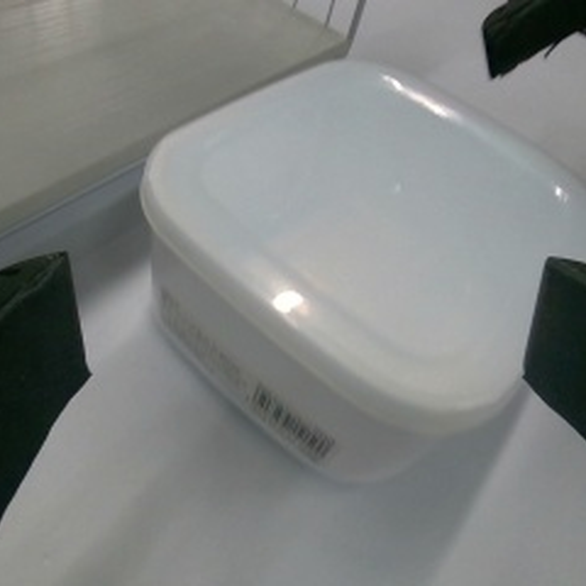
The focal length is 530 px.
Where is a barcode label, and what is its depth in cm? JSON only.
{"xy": [301, 433], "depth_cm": 14.8}
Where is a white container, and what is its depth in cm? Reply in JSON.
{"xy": [350, 311], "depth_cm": 12.3}
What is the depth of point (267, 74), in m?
0.273
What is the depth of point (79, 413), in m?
0.161
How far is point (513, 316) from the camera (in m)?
0.131
